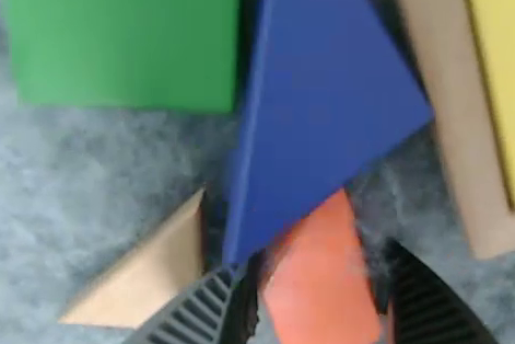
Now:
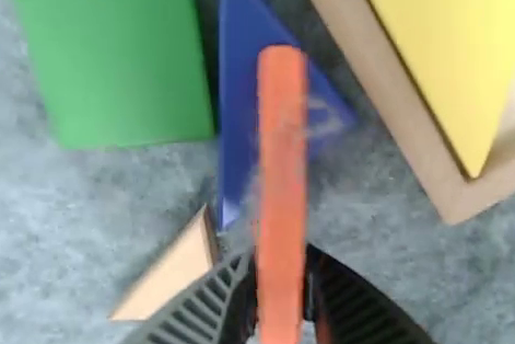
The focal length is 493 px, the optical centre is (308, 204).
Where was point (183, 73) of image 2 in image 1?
[208, 20]
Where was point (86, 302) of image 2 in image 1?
[31, 294]
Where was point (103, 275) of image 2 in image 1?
[58, 263]
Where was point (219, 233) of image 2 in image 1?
[214, 229]
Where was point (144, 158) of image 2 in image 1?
[133, 126]
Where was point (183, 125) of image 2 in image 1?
[196, 90]
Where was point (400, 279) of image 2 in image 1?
hidden
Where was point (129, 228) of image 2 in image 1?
[99, 210]
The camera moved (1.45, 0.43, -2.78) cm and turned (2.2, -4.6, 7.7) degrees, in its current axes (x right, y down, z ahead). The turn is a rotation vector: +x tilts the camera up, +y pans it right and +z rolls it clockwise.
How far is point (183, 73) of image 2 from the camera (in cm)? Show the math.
Same point in image 1: (208, 20)
Lens distortion: small
Without the rotation = (208, 20) rotated by (-2.2, 4.6, -7.7) degrees = (228, 56)
Parallax in x = 228 - 183 = 45 px
Pixels from centre = 228 - 308 = -80 px
Depth = (focal length * move right - pixels from centre * move ahead) / parallax = (493 * 1.45 - (-80) * (-2.78)) / 45 = (714.85 - 222.4) / 45 = 492.45 / 45 = 10.9 cm
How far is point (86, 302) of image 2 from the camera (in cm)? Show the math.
Same point in image 1: (31, 294)
Lens distortion: small
Without the rotation = (31, 294) rotated by (-2.2, 4.6, -7.7) degrees = (94, 342)
Parallax in y = 342 - 302 = 40 px
Pixels from centre = 342 - 204 = 138 px
Depth = (focal length * move down - pixels from centre * move ahead) / parallax = (493 * 0.43 - 138 * (-2.78)) / 40 = (211.99 - (-383.64)) / 40 = 595.63 / 40 = 14.9 cm
